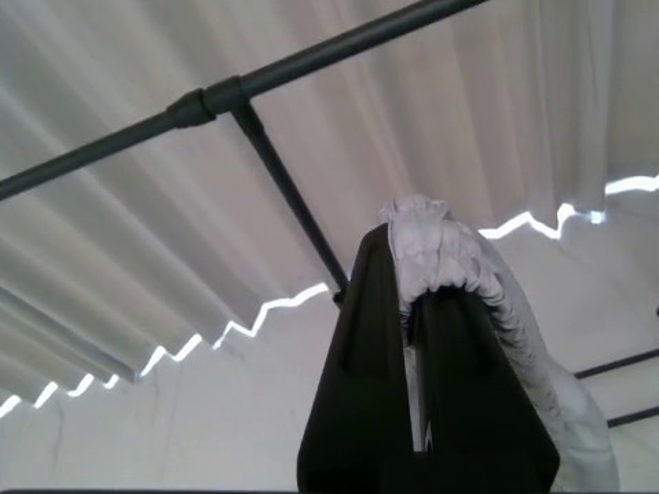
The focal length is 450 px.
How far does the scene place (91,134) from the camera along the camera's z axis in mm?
1199

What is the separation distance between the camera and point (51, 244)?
1420 millimetres

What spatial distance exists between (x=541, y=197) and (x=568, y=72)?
1.410ft

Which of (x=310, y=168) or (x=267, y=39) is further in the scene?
(x=310, y=168)

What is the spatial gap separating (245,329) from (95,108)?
0.961 meters

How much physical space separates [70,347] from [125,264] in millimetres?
477

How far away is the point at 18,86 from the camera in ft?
3.584

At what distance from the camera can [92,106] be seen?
3.811 feet

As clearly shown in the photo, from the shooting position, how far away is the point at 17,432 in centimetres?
190.7

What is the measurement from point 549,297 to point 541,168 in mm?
415

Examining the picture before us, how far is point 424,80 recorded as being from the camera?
3.949 feet

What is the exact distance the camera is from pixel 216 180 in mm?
1354

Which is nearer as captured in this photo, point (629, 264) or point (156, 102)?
point (156, 102)

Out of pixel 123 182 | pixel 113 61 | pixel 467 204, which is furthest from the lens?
pixel 467 204

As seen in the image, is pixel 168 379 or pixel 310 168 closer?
pixel 310 168

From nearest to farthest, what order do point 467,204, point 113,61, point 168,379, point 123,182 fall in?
1. point 113,61
2. point 123,182
3. point 467,204
4. point 168,379

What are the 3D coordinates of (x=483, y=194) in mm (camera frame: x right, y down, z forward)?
(532, -180, 1499)

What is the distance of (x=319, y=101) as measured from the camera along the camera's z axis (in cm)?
121.3

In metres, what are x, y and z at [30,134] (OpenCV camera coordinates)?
(-0.760, -0.289, 1.186)

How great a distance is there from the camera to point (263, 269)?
1.656m

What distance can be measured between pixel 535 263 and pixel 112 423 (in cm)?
167.5

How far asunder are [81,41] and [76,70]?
0.256 feet

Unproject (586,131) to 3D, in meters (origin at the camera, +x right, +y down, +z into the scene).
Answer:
(0.772, -0.347, 1.278)
